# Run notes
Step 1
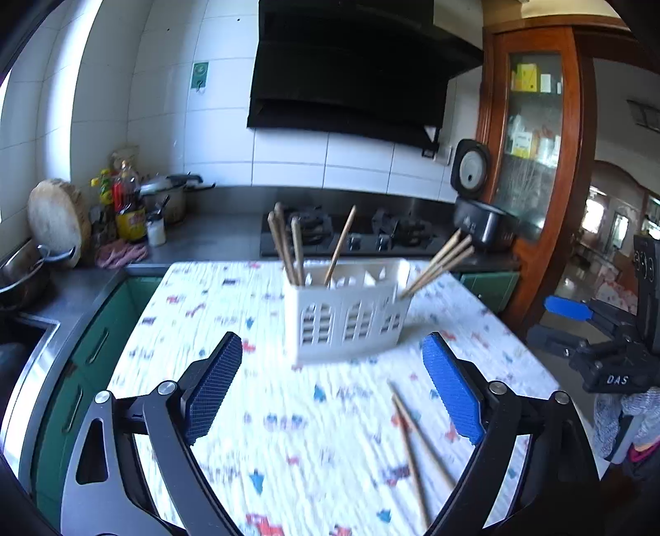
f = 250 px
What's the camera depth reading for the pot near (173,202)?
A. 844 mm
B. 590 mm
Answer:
A. 844 mm
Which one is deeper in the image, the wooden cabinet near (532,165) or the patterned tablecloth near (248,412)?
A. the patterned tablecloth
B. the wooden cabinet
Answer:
B. the wooden cabinet
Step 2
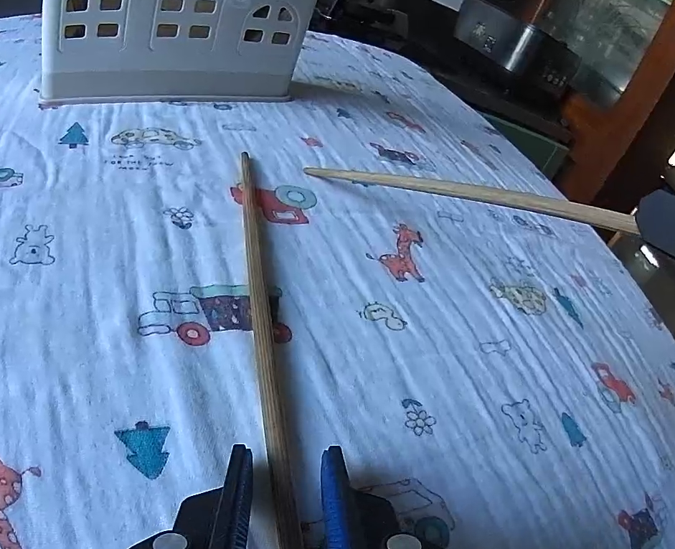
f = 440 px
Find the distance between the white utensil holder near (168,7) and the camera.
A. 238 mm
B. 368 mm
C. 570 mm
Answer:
A. 238 mm
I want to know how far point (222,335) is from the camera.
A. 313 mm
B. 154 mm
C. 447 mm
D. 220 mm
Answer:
B. 154 mm
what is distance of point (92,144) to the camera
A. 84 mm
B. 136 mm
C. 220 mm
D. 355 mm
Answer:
C. 220 mm
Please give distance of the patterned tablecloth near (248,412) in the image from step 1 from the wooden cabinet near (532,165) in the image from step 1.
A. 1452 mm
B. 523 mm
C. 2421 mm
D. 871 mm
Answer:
A. 1452 mm
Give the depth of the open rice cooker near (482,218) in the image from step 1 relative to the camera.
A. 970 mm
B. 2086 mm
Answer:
A. 970 mm
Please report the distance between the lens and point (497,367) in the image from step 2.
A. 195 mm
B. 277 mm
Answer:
A. 195 mm
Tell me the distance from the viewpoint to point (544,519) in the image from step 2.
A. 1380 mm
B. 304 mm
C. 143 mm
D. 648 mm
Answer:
C. 143 mm
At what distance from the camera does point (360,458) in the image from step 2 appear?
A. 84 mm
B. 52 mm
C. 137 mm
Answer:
C. 137 mm
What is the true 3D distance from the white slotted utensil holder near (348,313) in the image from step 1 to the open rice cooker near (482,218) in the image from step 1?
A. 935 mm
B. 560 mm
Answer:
A. 935 mm
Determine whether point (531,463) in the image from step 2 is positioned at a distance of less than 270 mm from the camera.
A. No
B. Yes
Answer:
B. Yes
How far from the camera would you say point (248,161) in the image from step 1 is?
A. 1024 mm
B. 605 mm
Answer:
A. 1024 mm
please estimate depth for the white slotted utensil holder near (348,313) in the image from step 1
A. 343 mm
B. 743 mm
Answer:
A. 343 mm
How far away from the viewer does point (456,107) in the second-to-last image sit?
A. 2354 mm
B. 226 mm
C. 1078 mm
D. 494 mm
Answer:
C. 1078 mm
